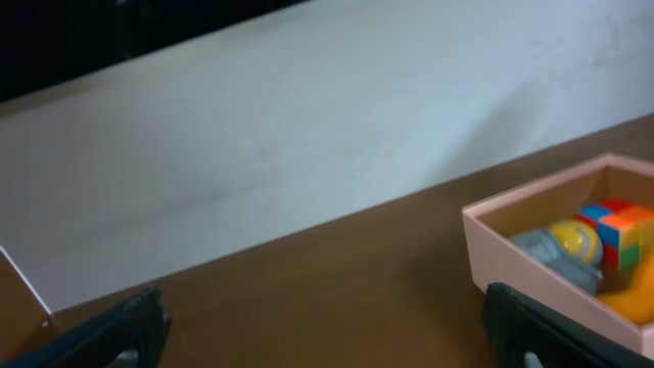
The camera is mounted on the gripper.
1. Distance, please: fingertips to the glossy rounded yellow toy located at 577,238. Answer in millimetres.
I'd put it at 356 millimetres.
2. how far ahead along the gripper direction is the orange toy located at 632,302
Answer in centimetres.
11.9 centimetres more.
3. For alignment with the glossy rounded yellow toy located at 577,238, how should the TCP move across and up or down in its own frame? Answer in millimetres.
The gripper should go 258 millimetres right and 127 millimetres down.
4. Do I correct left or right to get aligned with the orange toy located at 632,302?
The orange toy located at 632,302? right.
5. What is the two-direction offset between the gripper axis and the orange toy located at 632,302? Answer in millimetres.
The sideways and vertical offset from the gripper's axis to the orange toy located at 632,302 is 236 millimetres right and 121 millimetres down.
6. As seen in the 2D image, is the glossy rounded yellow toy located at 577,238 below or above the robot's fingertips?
In the 2D image, the glossy rounded yellow toy located at 577,238 is above the robot's fingertips.
